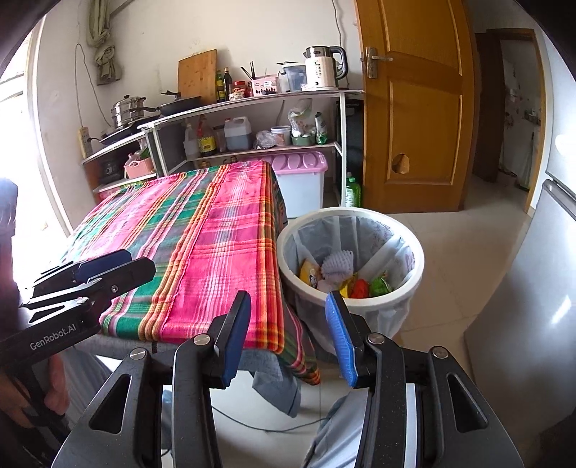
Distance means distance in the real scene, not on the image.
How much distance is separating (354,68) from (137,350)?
1.638 meters

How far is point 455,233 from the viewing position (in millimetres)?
1068

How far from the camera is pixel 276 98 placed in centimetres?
94.5

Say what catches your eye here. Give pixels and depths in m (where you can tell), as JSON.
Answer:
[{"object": "green wrapper", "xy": [380, 285], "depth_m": 0.366}, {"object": "cable", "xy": [252, 427]}, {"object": "red wrapper", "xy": [360, 288], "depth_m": 0.403}, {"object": "white trash bin", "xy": [417, 252], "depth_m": 0.309}, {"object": "pink-lidded storage box", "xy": [302, 179], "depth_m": 1.126}, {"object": "grey fridge", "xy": [539, 288]}]

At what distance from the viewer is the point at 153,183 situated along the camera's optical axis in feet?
1.995

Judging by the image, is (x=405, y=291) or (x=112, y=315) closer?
(x=112, y=315)

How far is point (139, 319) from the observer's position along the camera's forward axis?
192 mm

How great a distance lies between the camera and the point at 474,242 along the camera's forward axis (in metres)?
0.979

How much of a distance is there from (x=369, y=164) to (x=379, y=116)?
27.7 centimetres

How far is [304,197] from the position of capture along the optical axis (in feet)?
3.935

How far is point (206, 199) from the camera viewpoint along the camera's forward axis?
437mm

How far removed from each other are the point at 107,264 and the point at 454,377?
237 millimetres

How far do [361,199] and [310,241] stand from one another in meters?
0.915

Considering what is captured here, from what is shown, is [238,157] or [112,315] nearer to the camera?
[112,315]

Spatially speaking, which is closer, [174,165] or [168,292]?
[168,292]

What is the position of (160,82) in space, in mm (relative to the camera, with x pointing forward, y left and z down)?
(1115, 931, -1174)

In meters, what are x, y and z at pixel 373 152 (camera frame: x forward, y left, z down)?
(1.058, -0.464, -0.482)

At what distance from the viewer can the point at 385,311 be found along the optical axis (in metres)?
0.269
